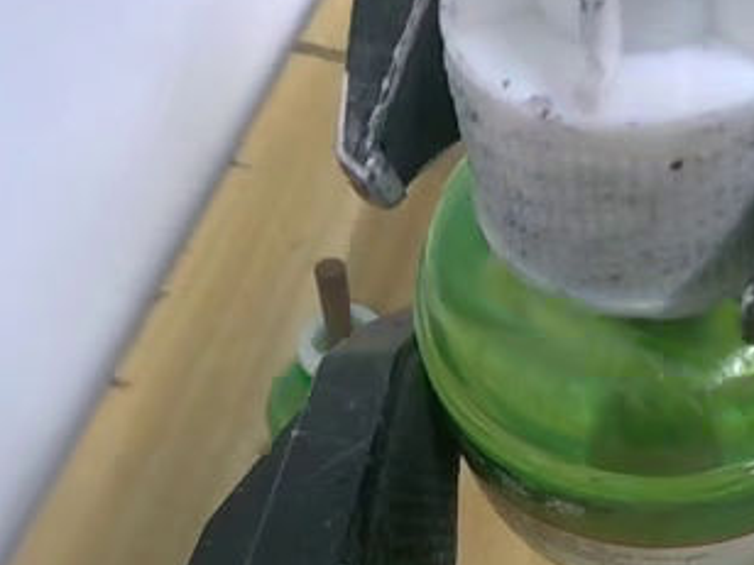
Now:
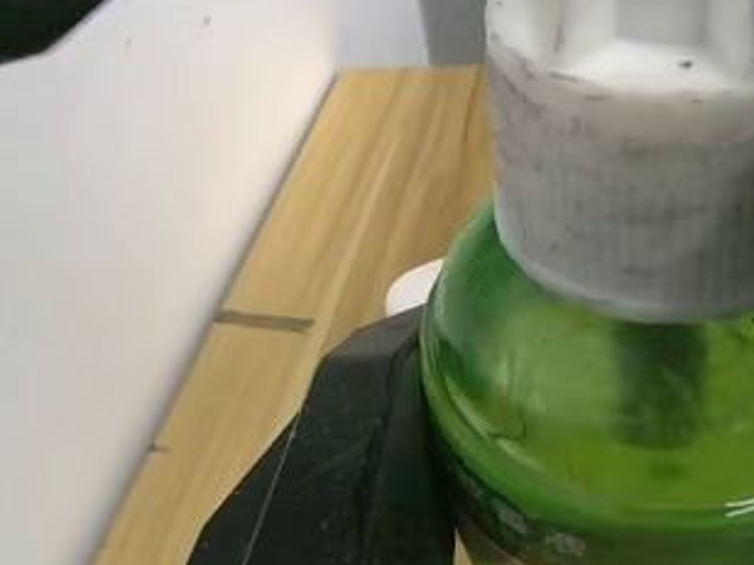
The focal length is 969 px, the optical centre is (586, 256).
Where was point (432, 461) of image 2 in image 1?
on the gripper
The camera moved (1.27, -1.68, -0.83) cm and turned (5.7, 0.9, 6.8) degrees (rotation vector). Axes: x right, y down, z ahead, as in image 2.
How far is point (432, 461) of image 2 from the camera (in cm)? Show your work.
Match in image 1: it moves with the camera, so can't triangulate
Depth ≈ 7.7 cm
